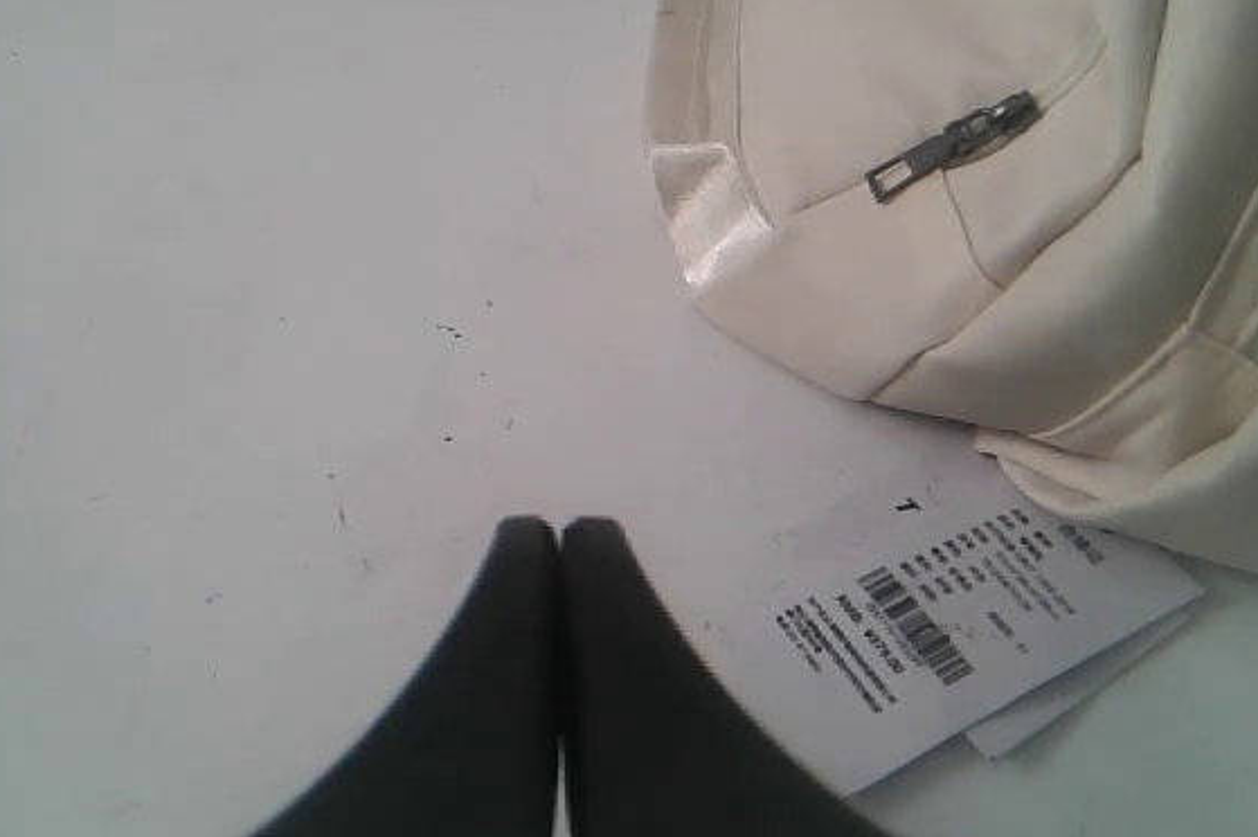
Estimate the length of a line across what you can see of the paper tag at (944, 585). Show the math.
Physical size ≈ 5.9 cm
Opposite edges: (884, 480), (1010, 701)
Apparent size = √((1010 - 884)² + (701 - 480)²) = 254 px
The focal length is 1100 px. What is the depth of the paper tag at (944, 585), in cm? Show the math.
Distance = focal length × physical size / apparent size = 1100 × 5.9 / 254 = 25.6 cm
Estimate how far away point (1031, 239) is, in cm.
23.4
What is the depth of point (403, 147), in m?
0.386
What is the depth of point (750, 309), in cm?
30.4
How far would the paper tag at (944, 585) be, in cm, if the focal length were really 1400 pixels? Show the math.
Distance = focal length × physical size / apparent size = 1400 × 5.9 / 254 = 32.5 cm
